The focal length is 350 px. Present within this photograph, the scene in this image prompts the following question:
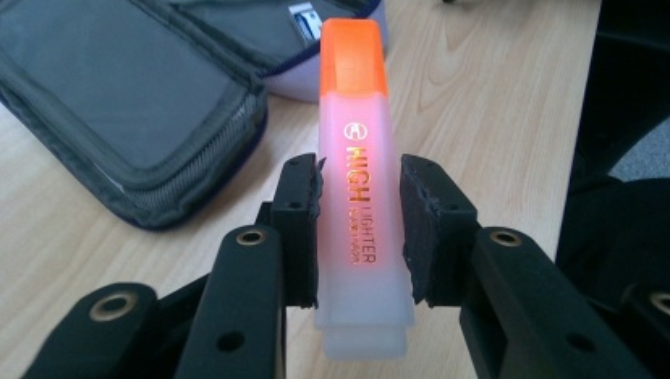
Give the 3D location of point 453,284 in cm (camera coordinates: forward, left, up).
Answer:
(8.0, -2.7, -2.2)

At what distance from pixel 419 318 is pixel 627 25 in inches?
13.57

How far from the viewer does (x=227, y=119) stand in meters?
0.19

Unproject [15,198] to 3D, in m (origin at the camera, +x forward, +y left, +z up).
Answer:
(0.193, 0.176, -0.005)

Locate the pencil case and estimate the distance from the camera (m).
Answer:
(122, 99), 0.201 m

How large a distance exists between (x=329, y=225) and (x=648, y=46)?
38.4 cm

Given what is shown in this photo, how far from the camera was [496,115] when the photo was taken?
0.781 ft

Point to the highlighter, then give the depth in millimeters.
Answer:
(356,166), 98 millimeters

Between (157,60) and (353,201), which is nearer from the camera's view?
(353,201)

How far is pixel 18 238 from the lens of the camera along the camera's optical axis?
7.14 inches

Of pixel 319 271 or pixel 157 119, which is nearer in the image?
pixel 319 271

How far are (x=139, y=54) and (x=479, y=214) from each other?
221mm

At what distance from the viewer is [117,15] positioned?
0.22m

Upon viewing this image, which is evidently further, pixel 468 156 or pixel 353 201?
pixel 468 156

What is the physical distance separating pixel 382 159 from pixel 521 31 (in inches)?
10.34

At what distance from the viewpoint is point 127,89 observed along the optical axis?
203 millimetres

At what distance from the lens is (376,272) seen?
0.274ft

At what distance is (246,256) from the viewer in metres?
0.07

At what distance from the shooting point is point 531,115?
0.24 metres
